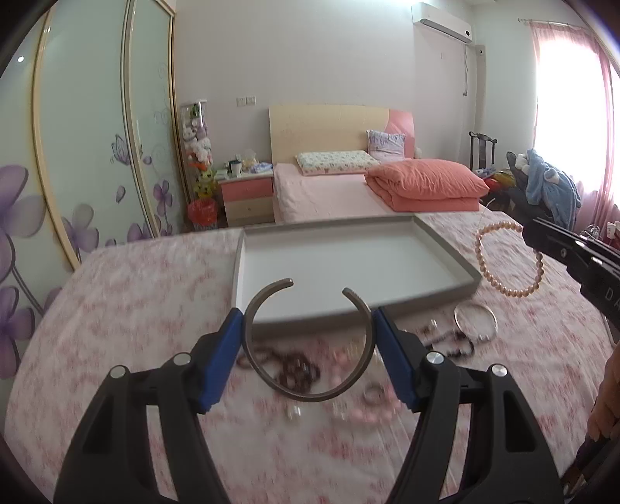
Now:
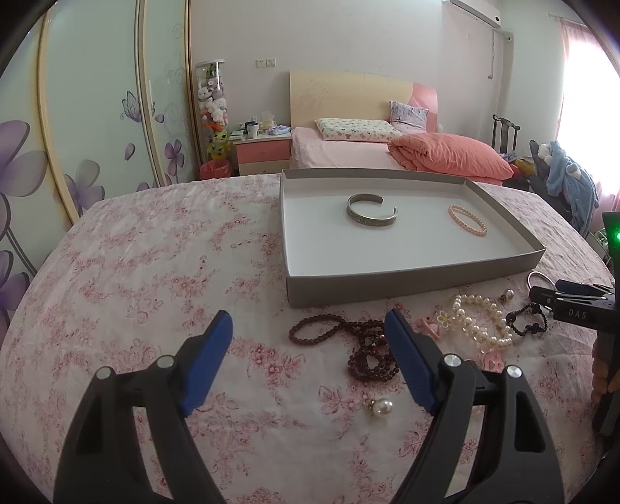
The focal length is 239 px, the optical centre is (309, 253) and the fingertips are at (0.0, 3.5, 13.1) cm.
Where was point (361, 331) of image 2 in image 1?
[286, 359]
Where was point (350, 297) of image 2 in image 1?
[283, 334]
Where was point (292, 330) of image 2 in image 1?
[238, 358]
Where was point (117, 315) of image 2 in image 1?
[120, 347]
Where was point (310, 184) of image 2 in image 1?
[270, 239]
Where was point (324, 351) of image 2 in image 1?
[259, 372]
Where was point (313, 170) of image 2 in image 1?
[272, 227]
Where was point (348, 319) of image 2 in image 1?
[278, 351]
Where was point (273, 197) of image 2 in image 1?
[237, 252]
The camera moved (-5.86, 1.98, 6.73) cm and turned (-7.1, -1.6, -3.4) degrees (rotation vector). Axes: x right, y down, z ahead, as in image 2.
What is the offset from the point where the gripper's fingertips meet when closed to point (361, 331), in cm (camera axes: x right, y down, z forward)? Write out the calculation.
In image 1: (286, 359)
Lens distortion: too large to triangulate
Depth by eye ≈ 16.2 cm
Right of the camera ≈ 3.7 cm
Down from the camera ≈ 5.6 cm
From the fingertips = (right, down, depth) − fingertips = (3.7, 5.6, 16.2) − (0.0, 3.5, 13.1) = (3.7, 2.1, 3.1) cm
Between the fingers? no
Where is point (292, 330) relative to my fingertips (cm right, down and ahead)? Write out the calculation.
In image 1: (238, 358)
Lens distortion: too large to triangulate
Depth by eye ≈ 16.4 cm
Right of the camera ≈ -1.2 cm
Down from the camera ≈ 5.5 cm
From the fingertips = (right, down, depth) − fingertips = (-1.2, 5.5, 16.4) − (0.0, 3.5, 13.1) = (-1.2, 2.0, 3.3) cm
Between the fingers? no
